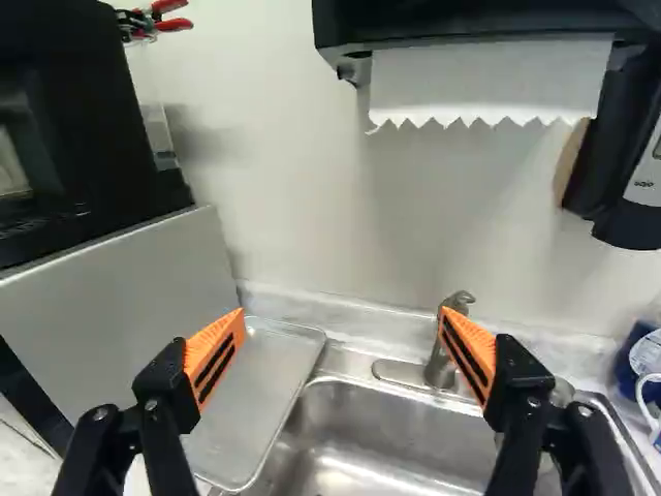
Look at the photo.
distance the spot at <531, 396> to the metal tray at <270, 386> - 17.8 in
measured distance the spot at <466, 265> to the spot at <109, 73> - 23.5 in
the metal tray at <270, 386> distance to camera - 18.1 in
farthest of the spot at <139, 313> and the spot at <466, 265> - the spot at <466, 265>
